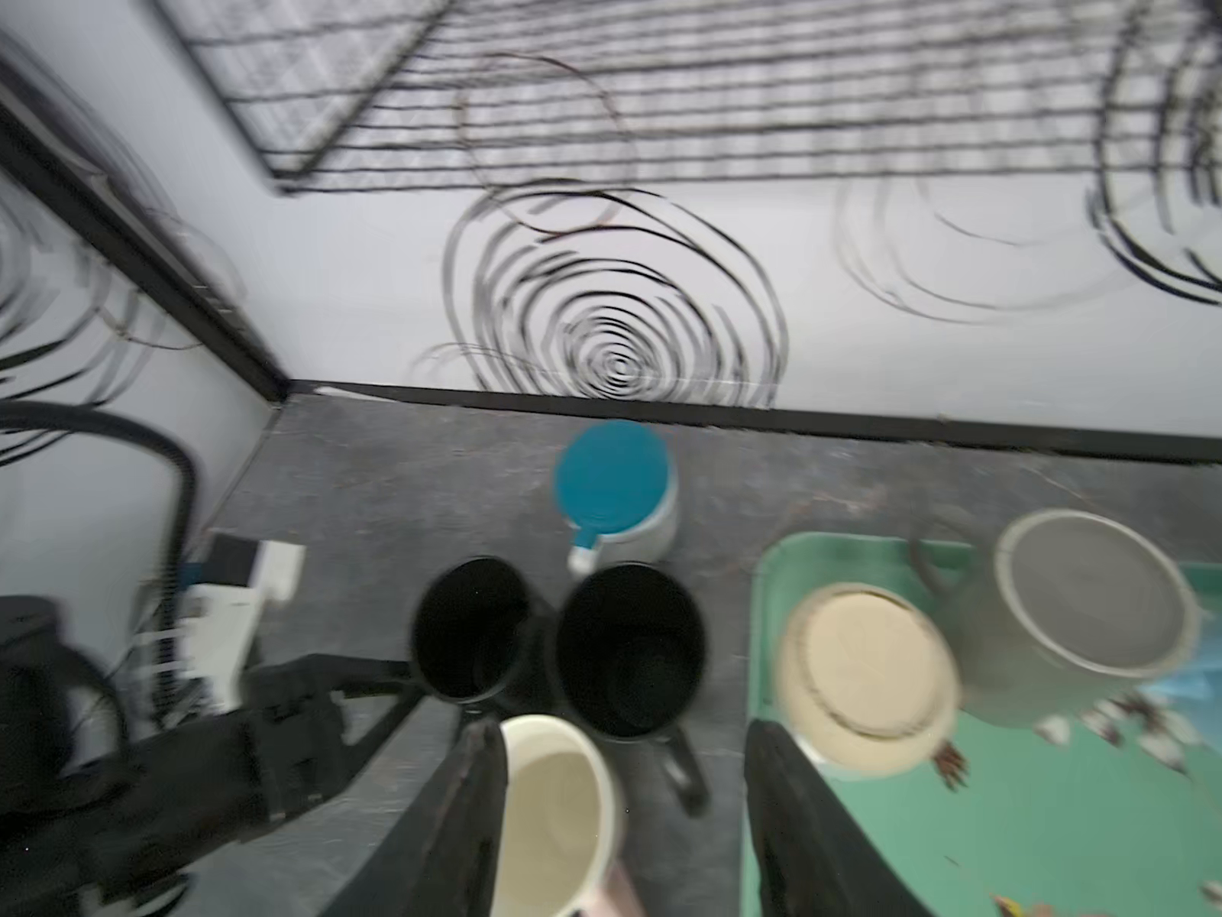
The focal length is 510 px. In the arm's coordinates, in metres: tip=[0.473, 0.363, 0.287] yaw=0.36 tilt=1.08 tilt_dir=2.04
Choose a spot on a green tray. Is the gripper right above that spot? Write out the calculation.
Green tray: pixel (1058, 833)
Where the gripper would land: (702, 801)
Gap right in the picture: about 0.187 m
Gap up in the picture: about -0.015 m
Picture right, in the arm's axes = (cos(yaw), sin(yaw)) = (cos(0.36), sin(0.36)) = (0.936, 0.352)
Picture up, in the arm's axes = (-sin(yaw), cos(yaw)) = (-0.352, 0.936)
Move = gap right * picture right + gap up * picture up = 0.187 * (0.936, 0.352) + (-0.015) * (-0.352, 0.936) = (0.180, 0.052) m
Goal = tip + move = (0.473, 0.363) + (0.180, 0.052) = (0.653, 0.415) m
Length of the move = sqrt(0.180^2 + 0.052^2) = 0.187 m
Lined up (within 0.02 m)? 0.187 >= 0.02, so no
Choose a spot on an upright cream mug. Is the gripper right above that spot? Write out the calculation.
Upright cream mug: pixel (557, 802)
Where the gripper would land: (702, 801)
Gap right in the picture: about -0.072 m
Gap up in the picture: about 0.000 m
Picture right, in the arm's axes = (cos(yaw), sin(yaw)) = (cos(0.36), sin(0.36)) = (0.936, 0.352)
Picture up, in the arm's axes = (-sin(yaw), cos(yaw)) = (-0.352, 0.936)
Move = gap right * picture right + gap up * picture up = -0.072 * (0.936, 0.352) + 0.000 * (-0.352, 0.936) = (-0.067, -0.025) m
Goal = tip + move = (0.473, 0.363) + (-0.067, -0.025) = (0.406, 0.338) m
Length of the move = sqrt((-0.067)^2 + (-0.025)^2) = 0.072 m
Lined up (within 0.02 m)? 0.072 >= 0.02, so no
